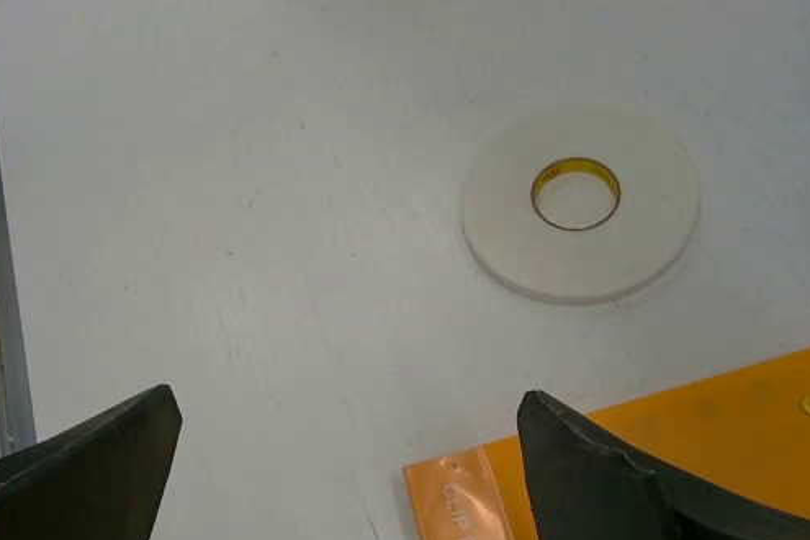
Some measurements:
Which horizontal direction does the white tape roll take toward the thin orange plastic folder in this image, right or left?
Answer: right
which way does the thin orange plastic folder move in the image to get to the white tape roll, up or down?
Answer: up
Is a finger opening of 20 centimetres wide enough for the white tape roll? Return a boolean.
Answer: True
